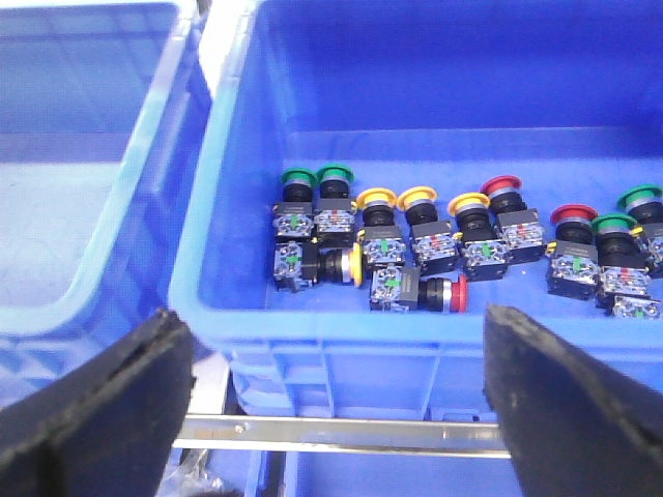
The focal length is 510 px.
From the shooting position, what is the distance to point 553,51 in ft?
1.536

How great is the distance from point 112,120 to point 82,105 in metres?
0.032

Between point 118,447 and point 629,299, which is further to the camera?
point 629,299

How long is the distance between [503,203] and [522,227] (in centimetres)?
3.0

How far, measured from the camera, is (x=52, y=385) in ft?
0.252

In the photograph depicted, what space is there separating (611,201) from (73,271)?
0.507m

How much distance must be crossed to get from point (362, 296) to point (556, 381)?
358 mm

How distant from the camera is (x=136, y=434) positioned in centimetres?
8.6

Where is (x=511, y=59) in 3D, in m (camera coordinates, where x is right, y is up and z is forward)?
(0.167, 0.155, 0.477)

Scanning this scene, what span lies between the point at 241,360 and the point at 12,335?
0.407ft

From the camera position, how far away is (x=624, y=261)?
414mm

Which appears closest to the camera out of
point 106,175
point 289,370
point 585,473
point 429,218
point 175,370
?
point 585,473

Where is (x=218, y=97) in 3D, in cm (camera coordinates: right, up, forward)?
(-8.1, 9.1, 36.3)

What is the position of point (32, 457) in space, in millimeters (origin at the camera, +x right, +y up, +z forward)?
(-36, -28, 61)

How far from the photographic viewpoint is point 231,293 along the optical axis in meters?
0.338

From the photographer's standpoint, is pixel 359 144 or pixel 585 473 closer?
pixel 585 473

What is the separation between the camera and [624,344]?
9.60 inches

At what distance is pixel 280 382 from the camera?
0.322m

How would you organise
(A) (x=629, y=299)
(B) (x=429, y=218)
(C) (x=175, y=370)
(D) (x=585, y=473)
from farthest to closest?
(B) (x=429, y=218), (A) (x=629, y=299), (C) (x=175, y=370), (D) (x=585, y=473)

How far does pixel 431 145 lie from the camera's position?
1.780 ft

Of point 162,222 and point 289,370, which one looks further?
point 162,222

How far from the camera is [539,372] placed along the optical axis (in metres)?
0.088

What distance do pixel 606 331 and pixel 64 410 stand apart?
0.247 metres
